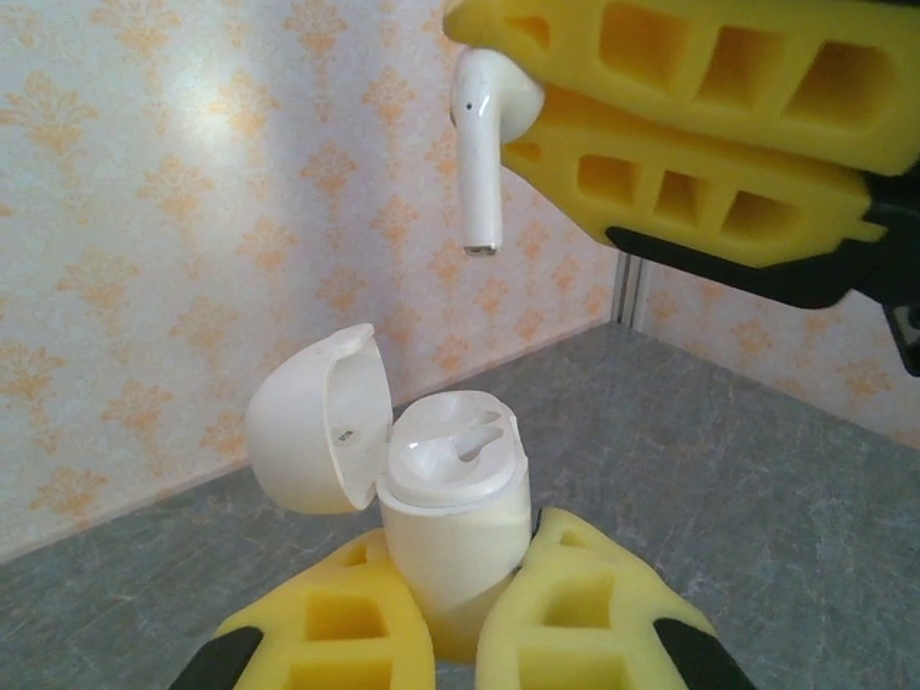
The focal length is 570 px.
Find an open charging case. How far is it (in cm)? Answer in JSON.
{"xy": [453, 518], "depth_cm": 6.7}
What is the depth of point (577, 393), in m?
0.72
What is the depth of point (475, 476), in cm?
7.1
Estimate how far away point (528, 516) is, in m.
0.08
